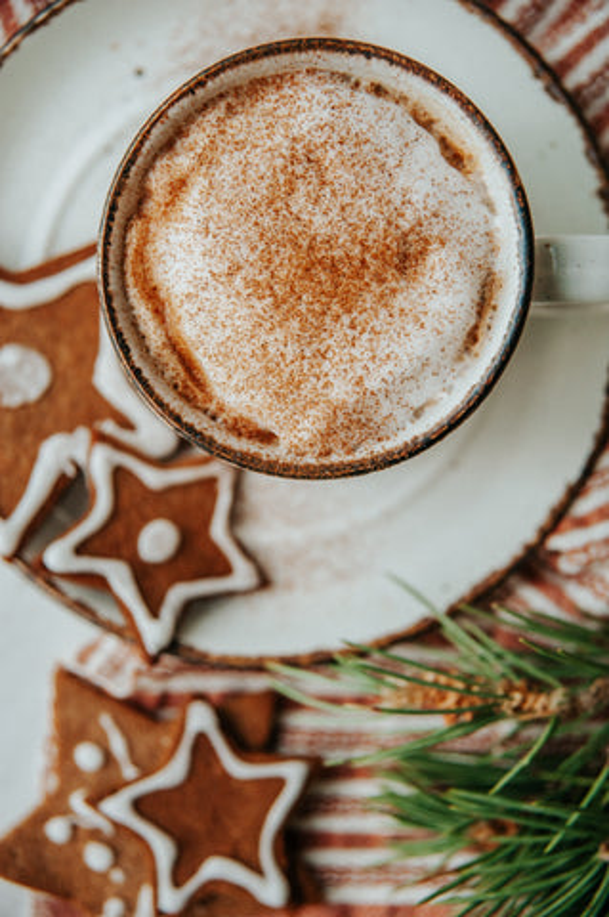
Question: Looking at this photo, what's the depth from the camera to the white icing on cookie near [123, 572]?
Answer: 0.312 metres

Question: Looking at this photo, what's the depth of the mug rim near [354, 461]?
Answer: 0.269 metres

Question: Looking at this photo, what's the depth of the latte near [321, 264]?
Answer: 0.273 metres

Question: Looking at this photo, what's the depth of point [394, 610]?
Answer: 0.308 metres

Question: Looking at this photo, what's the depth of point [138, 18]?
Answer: 0.300 metres

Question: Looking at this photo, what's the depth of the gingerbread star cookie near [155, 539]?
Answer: 0.316 metres

